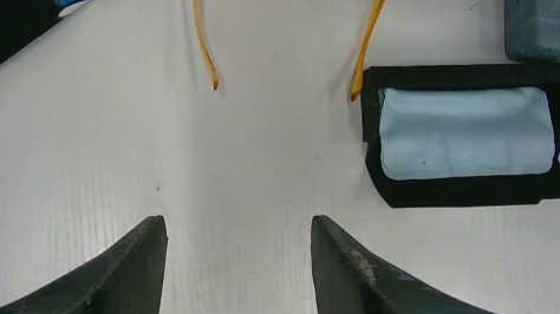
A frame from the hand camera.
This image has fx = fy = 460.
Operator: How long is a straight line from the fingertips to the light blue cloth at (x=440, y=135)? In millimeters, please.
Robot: 240 millimeters
